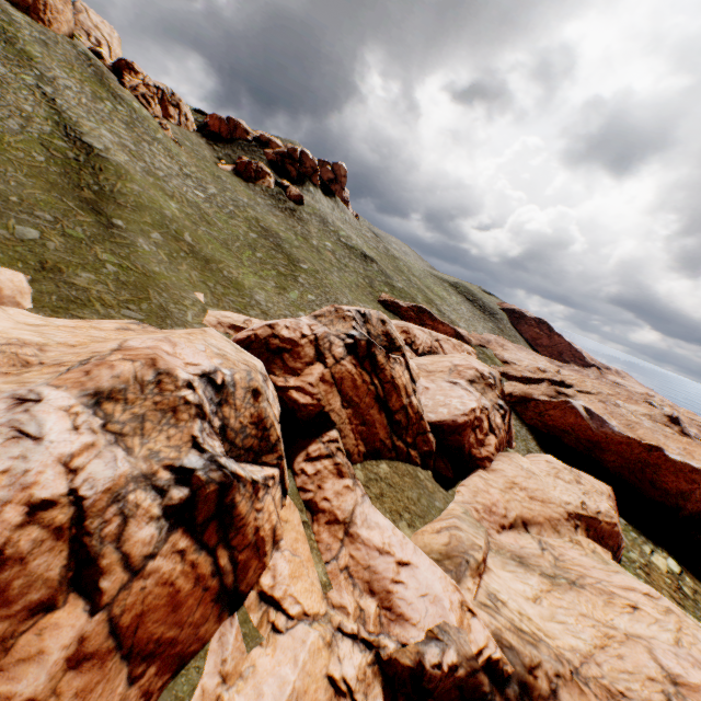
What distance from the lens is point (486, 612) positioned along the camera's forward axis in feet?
55.4

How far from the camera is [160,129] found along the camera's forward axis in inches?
1843

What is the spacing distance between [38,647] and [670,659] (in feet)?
82.5

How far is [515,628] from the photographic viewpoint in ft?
55.1

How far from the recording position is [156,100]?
49.2 metres

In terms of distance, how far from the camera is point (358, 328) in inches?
1062

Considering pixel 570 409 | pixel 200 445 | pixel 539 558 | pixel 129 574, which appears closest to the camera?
pixel 129 574

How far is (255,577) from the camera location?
46.3 feet

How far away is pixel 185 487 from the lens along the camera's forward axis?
10859mm

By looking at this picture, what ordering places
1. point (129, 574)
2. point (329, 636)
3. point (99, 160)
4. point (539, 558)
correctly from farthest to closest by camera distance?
point (99, 160) → point (539, 558) → point (329, 636) → point (129, 574)

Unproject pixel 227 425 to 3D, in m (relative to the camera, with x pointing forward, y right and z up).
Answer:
(14.16, -4.98, -3.03)

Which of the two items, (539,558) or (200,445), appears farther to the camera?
(539,558)

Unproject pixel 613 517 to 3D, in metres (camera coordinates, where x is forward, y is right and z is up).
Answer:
(29.25, 21.98, -13.94)

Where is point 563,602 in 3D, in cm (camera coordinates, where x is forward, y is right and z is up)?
(1964, 1194, -1415)

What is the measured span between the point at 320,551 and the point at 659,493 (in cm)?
4924

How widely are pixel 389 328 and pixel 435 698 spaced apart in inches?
873

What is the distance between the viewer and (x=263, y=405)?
52.3ft

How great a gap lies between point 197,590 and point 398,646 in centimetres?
860

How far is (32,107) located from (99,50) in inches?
1252

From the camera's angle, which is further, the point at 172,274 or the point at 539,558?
the point at 172,274

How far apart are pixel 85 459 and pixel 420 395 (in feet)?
87.7

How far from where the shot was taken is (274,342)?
73.2ft

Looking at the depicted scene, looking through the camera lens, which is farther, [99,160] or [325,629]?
[99,160]
